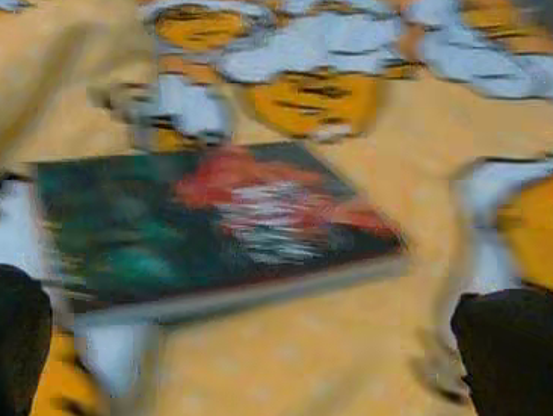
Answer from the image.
Let me know how far beyond pixel (194, 201) pixel (280, 55) sits along the viewing direction. (in cm) Roughly 21.3 cm.
I want to know how far pixel (280, 55) is from pixel (163, 309). (in cm) Roughly 35.3 cm.
How far is it from pixel (454, 100) over to pixel (348, 53)? (in cm) Roughly 12.0 cm.
Please report the distance between the lens and pixel (454, 100). (in cm) Roughly 52.8 cm.
Pixel (295, 108) is how far from the camera? (in cm) Roughly 50.8 cm.
Work out whether pixel (163, 309) or pixel (348, 53) is the more distant one. Pixel (348, 53).
